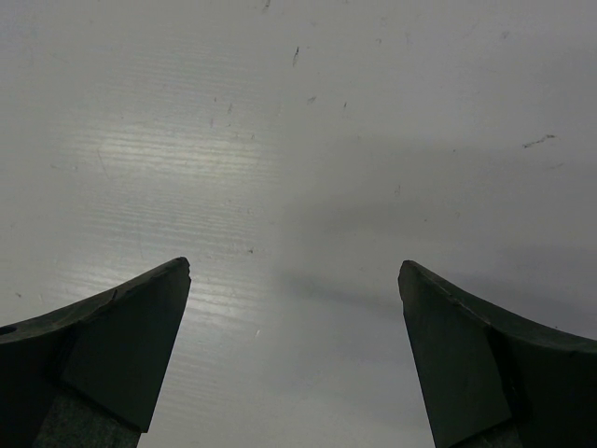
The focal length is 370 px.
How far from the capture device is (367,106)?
0.215 metres

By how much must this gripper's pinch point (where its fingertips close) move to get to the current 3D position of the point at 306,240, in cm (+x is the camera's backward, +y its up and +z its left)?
(-7.2, 0.7, -0.6)

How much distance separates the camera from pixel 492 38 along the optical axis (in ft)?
0.677

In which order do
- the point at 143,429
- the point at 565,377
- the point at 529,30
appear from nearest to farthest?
the point at 565,377 → the point at 143,429 → the point at 529,30

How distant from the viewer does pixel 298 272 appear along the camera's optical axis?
0.222 m

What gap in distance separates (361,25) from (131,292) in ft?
0.633

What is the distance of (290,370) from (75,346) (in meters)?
0.166

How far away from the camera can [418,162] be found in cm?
21.3

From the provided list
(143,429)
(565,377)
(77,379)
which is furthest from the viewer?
(143,429)

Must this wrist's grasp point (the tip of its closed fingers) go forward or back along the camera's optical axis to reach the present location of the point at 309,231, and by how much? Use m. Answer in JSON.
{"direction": "forward", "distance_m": 0.072}

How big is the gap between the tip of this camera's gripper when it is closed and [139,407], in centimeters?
7.1

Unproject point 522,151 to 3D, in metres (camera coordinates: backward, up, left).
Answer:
(-0.206, 0.040, -0.123)

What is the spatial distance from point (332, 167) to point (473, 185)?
8.2cm

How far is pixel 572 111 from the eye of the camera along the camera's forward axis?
0.665 ft

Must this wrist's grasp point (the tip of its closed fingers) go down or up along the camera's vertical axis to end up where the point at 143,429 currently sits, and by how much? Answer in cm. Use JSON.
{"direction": "down", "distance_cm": 4.5}

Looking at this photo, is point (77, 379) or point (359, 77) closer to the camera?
point (77, 379)

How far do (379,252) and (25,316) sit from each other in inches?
9.33

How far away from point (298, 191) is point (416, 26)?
0.385 feet

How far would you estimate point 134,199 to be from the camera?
0.232 meters

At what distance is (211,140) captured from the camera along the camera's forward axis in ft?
0.741

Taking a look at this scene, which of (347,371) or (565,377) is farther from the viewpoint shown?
(347,371)

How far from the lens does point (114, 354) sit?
93 mm

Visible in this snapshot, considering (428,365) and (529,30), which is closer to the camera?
(428,365)

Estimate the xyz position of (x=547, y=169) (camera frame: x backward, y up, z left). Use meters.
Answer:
(-0.205, 0.030, -0.136)

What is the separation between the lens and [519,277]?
0.684ft

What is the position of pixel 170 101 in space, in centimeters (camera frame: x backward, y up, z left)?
(-22.8, 7.5, 8.5)
